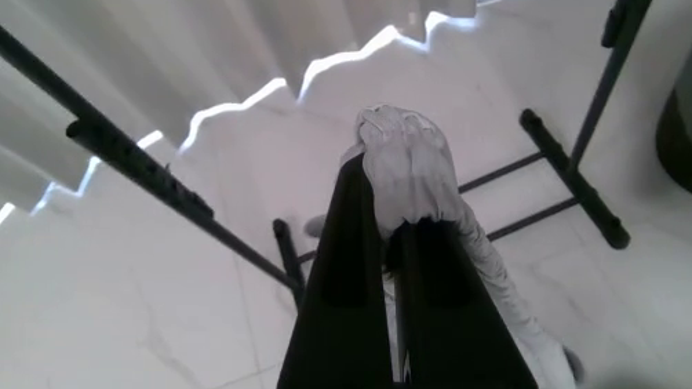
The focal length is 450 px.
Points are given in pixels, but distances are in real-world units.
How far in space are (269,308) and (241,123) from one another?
0.605 meters

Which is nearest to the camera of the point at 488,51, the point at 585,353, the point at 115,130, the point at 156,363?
the point at 115,130

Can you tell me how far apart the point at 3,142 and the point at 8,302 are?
49.0 cm

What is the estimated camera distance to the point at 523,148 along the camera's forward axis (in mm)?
1155

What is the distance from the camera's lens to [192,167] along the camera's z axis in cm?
139.2

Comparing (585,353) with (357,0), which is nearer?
(585,353)

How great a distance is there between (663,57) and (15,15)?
62.77 inches

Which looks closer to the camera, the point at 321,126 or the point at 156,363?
the point at 156,363

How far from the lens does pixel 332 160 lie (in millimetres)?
1267

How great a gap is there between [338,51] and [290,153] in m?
0.366

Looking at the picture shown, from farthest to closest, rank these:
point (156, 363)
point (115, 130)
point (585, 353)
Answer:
point (156, 363) > point (585, 353) > point (115, 130)

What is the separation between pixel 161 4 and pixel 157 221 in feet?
2.026

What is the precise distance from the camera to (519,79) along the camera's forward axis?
4.101ft

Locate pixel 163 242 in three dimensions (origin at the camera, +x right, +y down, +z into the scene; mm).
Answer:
(-532, 138, 1300)

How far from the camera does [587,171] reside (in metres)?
1.089

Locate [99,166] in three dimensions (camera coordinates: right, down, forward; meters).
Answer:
(-0.821, -0.095, 1.472)

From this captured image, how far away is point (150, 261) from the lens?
4.207ft

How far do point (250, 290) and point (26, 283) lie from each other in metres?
0.749

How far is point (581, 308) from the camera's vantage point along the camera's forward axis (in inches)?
38.03

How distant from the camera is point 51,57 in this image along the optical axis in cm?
109.0

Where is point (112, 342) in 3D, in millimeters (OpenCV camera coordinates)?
(-629, 399, 1202)

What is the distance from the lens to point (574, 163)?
1.011m
